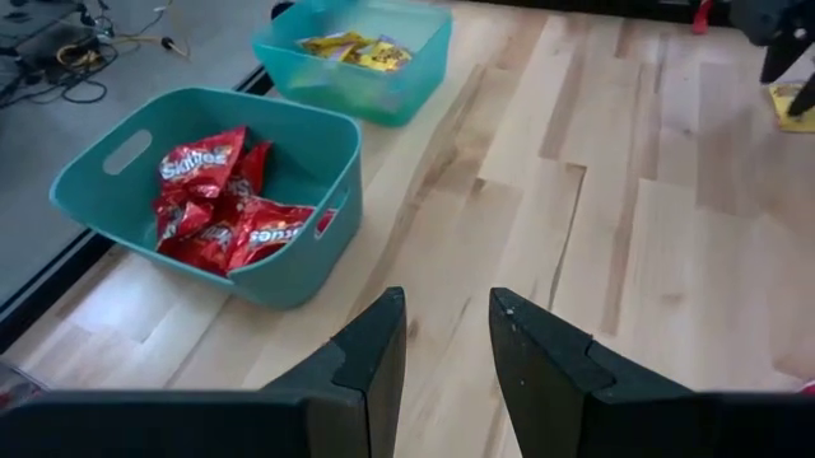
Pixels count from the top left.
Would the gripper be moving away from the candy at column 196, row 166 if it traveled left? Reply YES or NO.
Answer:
NO
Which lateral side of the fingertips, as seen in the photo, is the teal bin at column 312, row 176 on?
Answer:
left
